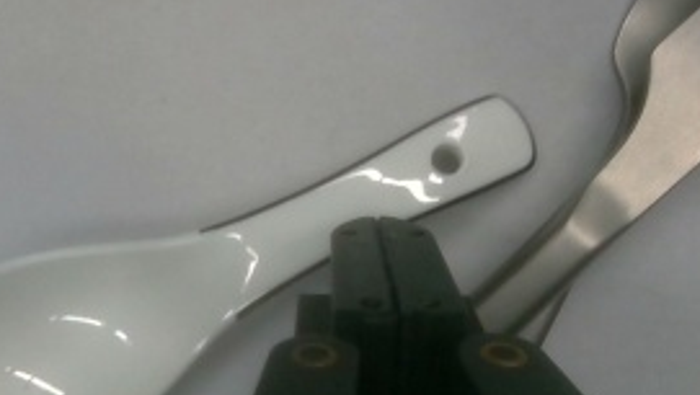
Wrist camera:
Input: Please tell me the depth of the white ceramic spoon at pixel x=99, y=339 as seen from the camera.
Output: Depth: 11.0 centimetres.
Input: Between the white ceramic spoon at pixel x=99, y=339 and the metal knife at pixel x=683, y=107, what's the distance?
Output: Looks like 12.0 centimetres.
Input: How far is the metal knife at pixel x=683, y=107 from where the picture was taken?
Output: Looks like 10.5 centimetres.
Input: Is point x=233, y=182 more than 20 centimetres from where the picture was taken? Yes or no?
Output: No.
Input: Where along the depth axis is point x=561, y=385, counting from the camera?
Output: 6.3 centimetres.
